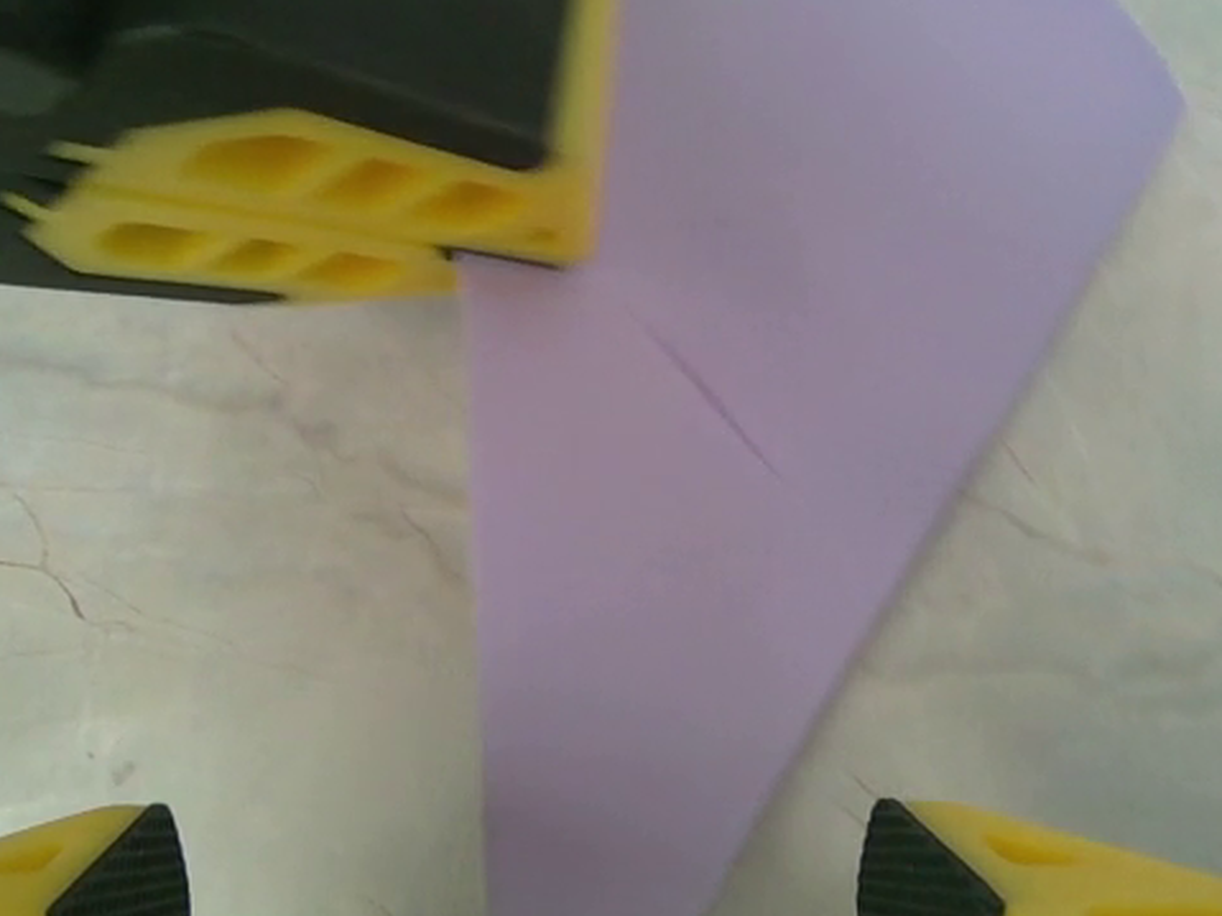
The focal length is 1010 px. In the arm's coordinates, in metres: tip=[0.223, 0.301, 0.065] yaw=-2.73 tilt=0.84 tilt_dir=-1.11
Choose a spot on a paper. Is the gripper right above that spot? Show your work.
Paper: at (894, 123)
Spot straight below the gripper: (544, 864)
Offset right in the picture ≈ 0.065 m
Offset up in the picture ≈ 0.122 m
Picture right, in the arm's axes = (cos(yaw), sin(yaw)) = (cos(-2.73), sin(-2.73)) = (-0.916, -0.400)
Picture up, in the arm's axes = (-sin(yaw), cos(yaw)) = (0.400, -0.916)
Move = offset right * picture right + offset up * picture up = 0.065 * (-0.916, -0.400) + 0.122 * (0.400, -0.916) = (-0.011, -0.138) m
Target = tip + move = (0.223, 0.301) + (-0.011, -0.138) = (0.212, 0.163) m
Length of the move = sqrt((-0.011)^2 + (-0.138)^2) = 0.138 m
Lined up (within 0.02 m)? 0.138 >= 0.02, so no
